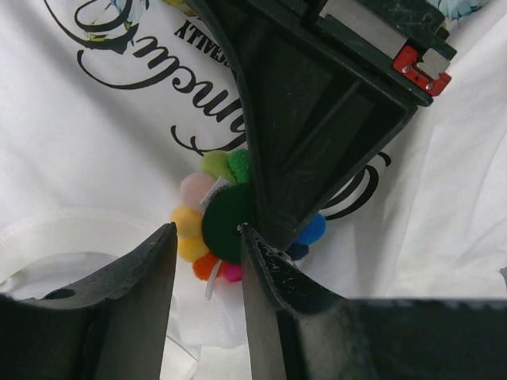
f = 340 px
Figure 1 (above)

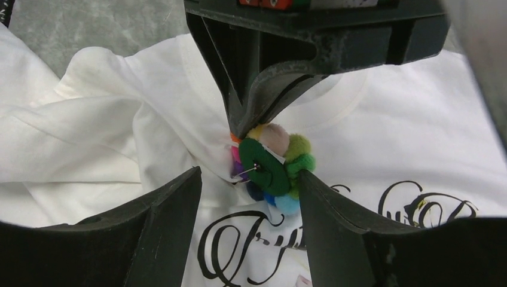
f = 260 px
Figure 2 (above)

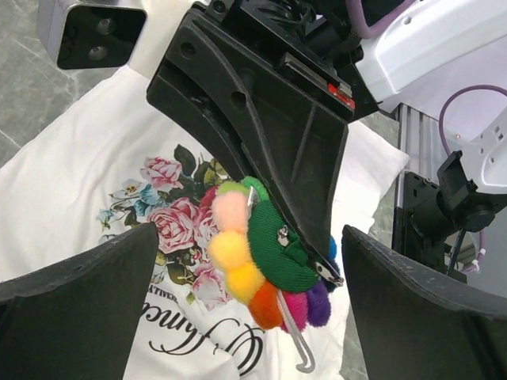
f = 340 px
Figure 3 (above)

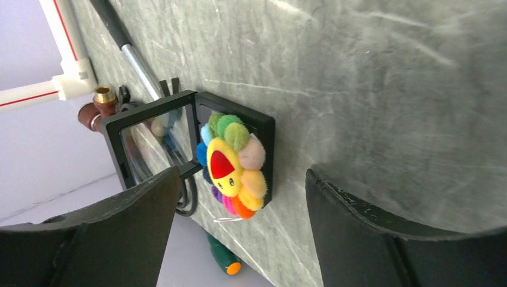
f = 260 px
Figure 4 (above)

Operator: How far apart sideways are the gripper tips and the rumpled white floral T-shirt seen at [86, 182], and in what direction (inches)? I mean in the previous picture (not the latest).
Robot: Close to 7.7 inches left.
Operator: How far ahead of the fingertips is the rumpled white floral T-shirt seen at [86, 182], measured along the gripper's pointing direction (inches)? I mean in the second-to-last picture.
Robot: Close to 6.7 inches.
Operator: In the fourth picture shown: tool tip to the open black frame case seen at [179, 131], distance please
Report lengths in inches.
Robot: 4.7 inches, roughly.
